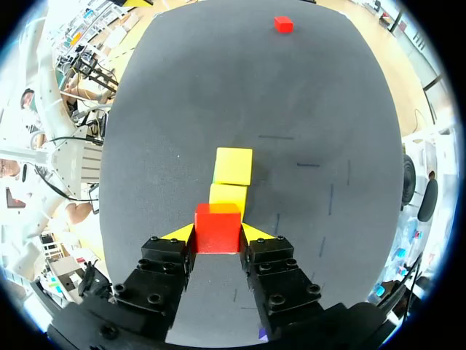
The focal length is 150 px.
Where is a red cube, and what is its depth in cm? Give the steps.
Location: (217, 224)
Endpoints: (194, 228), (241, 228)
Size in pixels = 241 - 194 = 47 px
True size ≈ 3.0 cm
Depth = focal length · true size / size in pixels = 150 · 3.0 / 47 = 9.6 cm
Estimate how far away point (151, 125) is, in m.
0.252
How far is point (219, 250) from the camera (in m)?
0.093
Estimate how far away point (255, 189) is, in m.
0.209
